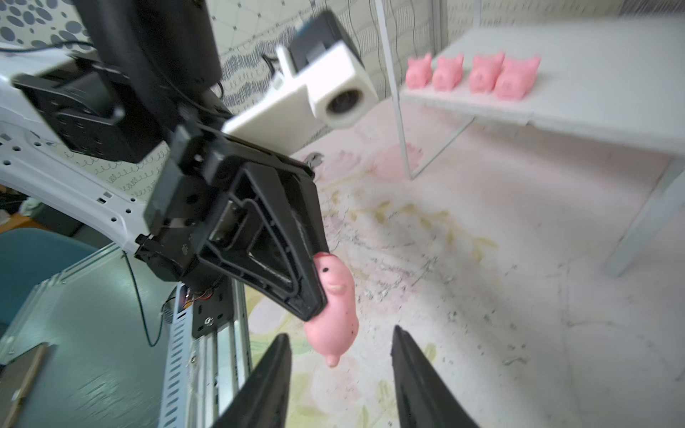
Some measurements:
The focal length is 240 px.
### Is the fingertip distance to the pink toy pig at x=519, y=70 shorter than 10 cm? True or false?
False.

